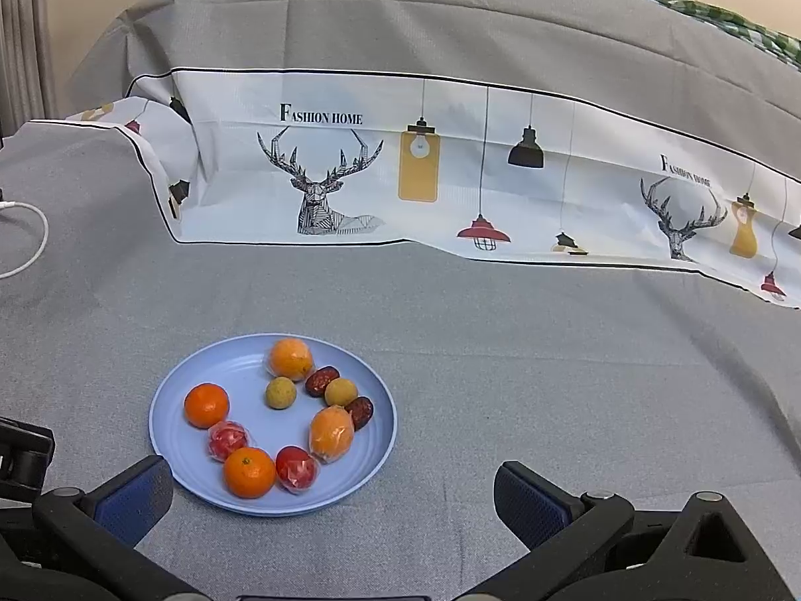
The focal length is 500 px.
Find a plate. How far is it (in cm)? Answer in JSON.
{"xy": [233, 363], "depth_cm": 45.2}
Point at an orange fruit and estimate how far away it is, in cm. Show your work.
Position in the image: (248, 468)
Opposite edges: (223, 473), (276, 473)
Span in the image = 276 - 223 = 53 px
Real span ≈ 3.8 cm
Depth = focal length * real span / span in the image = 500 * 3.8 / 53 = 35.8 cm
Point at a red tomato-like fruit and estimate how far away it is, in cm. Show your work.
Position in the image: (296, 468)
Opposite edges: (277, 454), (312, 484)
Span in the image = sqrt((312 - 277)^2 + (484 - 454)^2) = 46 px
Real span ≈ 3.3 cm
Depth = focal length * real span / span in the image = 500 * 3.3 / 46 = 35.9 cm
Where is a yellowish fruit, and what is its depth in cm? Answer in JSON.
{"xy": [340, 391], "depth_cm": 42.0}
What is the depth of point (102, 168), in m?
0.513
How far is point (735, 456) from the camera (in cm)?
37.6
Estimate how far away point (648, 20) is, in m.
0.556
